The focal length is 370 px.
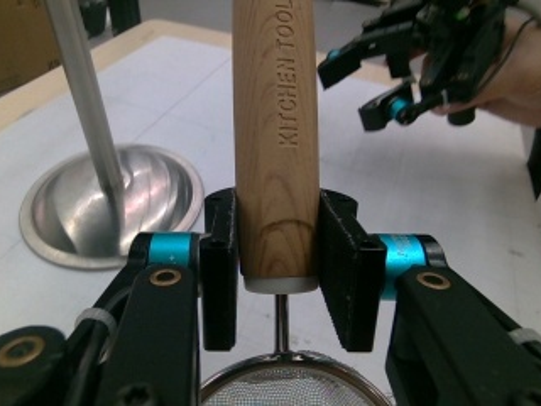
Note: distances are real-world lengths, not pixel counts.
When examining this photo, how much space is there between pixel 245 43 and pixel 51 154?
1.020ft

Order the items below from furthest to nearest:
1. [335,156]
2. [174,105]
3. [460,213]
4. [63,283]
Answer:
[174,105] > [335,156] > [460,213] > [63,283]

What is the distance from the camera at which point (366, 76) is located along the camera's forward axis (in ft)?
1.709

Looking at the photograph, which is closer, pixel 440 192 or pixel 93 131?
pixel 93 131

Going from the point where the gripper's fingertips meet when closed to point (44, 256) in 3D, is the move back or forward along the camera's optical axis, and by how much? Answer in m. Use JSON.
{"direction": "forward", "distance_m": 0.133}

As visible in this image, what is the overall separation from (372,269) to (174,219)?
0.764 feet

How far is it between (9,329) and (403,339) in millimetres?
235

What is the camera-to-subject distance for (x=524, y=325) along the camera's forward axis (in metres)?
0.255

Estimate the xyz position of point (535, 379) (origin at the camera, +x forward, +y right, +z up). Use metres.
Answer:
(0.050, 0.034, -0.023)

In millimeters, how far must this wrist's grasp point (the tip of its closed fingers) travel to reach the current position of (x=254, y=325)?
139

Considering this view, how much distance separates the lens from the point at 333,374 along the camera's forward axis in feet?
0.300

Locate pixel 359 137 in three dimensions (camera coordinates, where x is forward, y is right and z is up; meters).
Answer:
(0.399, 0.094, 0.069)

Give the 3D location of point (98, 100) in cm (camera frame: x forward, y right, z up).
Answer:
(23.6, -11.5, 6.9)

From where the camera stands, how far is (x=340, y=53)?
0.334 metres

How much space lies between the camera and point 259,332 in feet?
0.750

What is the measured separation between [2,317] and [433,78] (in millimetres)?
334

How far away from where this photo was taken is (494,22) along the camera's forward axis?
28.1 centimetres

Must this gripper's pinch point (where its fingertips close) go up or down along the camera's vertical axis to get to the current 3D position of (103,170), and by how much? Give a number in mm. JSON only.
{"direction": "up", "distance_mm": 32}

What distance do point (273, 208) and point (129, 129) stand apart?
33.4 centimetres

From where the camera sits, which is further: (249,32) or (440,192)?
(440,192)

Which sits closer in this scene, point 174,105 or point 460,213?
point 460,213

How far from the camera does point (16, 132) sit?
34.8 cm

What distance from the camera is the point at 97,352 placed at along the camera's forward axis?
58 millimetres

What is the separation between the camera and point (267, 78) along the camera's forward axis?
0.090 m

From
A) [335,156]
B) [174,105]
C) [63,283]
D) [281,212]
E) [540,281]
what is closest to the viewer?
[281,212]

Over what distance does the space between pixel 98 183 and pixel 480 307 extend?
290mm

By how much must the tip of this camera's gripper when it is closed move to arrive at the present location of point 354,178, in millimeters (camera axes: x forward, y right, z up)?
(236, 76, 29)
